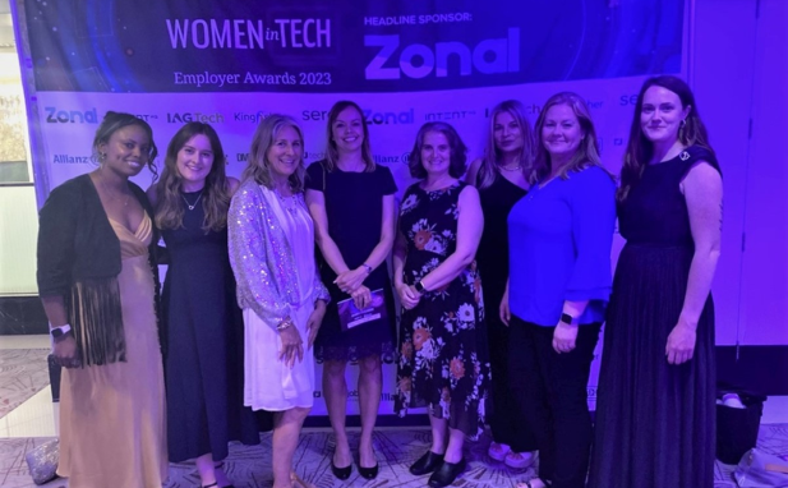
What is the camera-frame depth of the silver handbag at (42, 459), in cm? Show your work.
Edge pixels: (42, 443), (42, 484)
Actual size across the view ≈ 20.3 cm
Size in the image = 484 − 443 = 41 px
Focal length ≈ 520 px
Depth = focal length × actual size / size in the image = 520 × 20.3 / 41 = 257.5 cm
